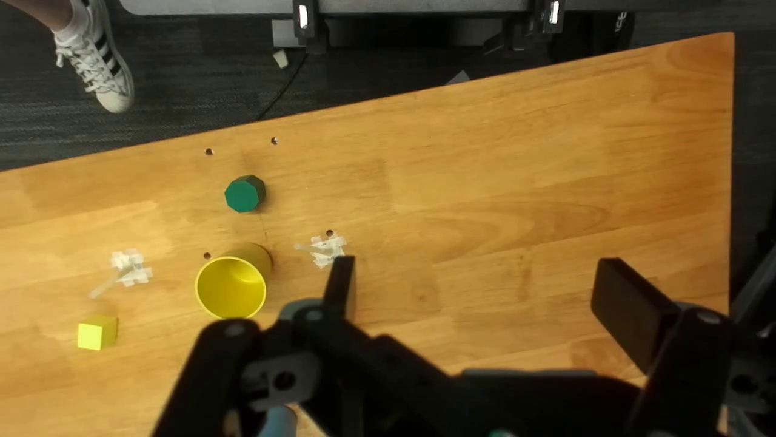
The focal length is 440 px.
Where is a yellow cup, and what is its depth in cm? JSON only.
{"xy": [230, 284], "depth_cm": 55.7}
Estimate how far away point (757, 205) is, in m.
1.407
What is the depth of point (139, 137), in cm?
122.3
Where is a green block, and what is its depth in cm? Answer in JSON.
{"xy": [246, 192], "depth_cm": 51.1}
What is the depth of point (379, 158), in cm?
54.4
